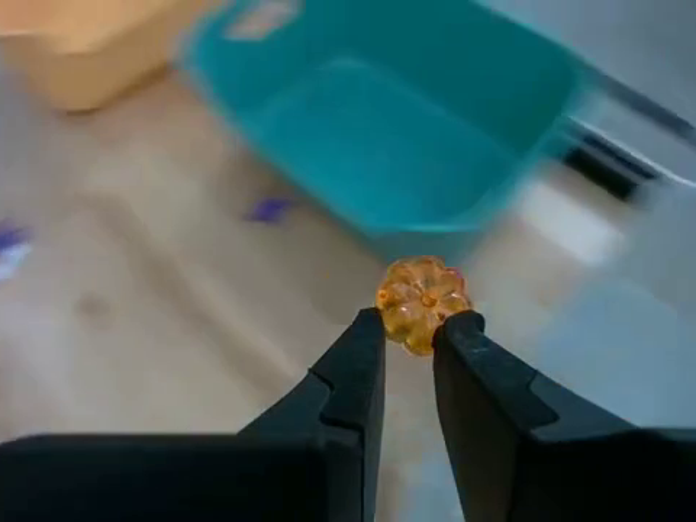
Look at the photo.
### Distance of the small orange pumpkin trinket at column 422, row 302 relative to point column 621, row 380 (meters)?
0.185m

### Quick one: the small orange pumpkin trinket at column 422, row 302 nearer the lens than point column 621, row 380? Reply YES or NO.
YES

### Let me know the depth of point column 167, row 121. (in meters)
0.345m

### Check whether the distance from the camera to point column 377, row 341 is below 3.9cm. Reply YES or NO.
NO

